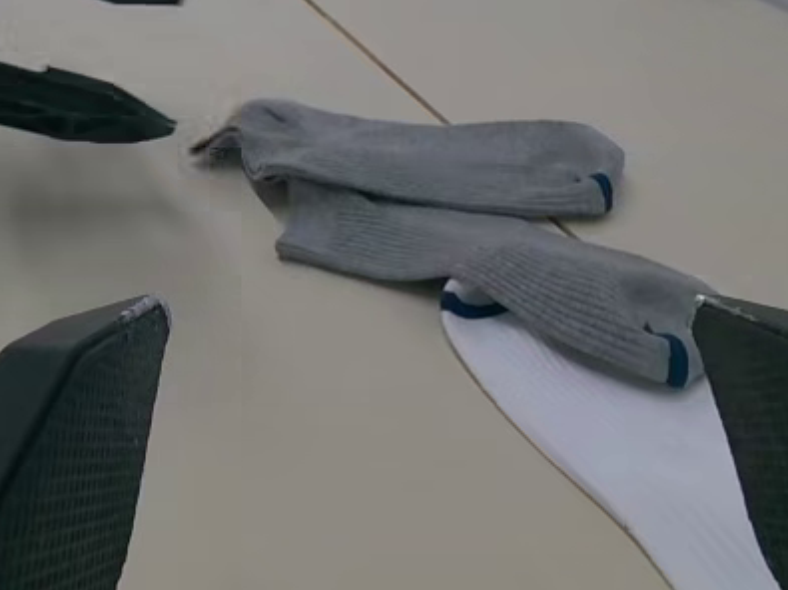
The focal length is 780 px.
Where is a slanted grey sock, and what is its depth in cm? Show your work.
Position in the image: (521, 168)
Endpoints: (200, 143), (620, 175)
Span in the image = √((620 − 200)² + (175 − 143)²) = 421 px
Physical span ≈ 19.8 cm
Distance from the camera = focal length × physical span / span in the image = 780 × 19.8 / 421 = 36.7 cm
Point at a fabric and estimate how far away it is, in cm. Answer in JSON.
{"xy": [645, 451], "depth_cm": 25.0}
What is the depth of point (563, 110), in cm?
44.9
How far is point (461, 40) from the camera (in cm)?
51.8
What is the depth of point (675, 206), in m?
0.38
